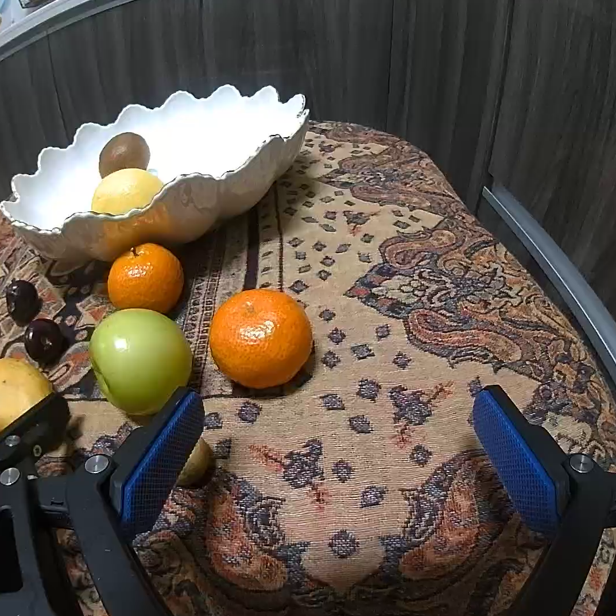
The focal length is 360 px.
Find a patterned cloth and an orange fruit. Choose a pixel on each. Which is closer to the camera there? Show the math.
Patterned cloth: at (353, 508), depth ~ 11.3 cm
Orange fruit: at (260, 337), depth ~ 13.7 cm
Depths: 11.3 < 13.7
Closer to the camera: patterned cloth
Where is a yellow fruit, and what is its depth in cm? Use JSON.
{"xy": [126, 189], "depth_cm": 20.0}
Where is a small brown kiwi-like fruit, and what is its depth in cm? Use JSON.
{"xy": [126, 151], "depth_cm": 27.1}
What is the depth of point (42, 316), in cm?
18.5
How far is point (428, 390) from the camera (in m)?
0.151
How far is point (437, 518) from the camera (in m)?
0.108
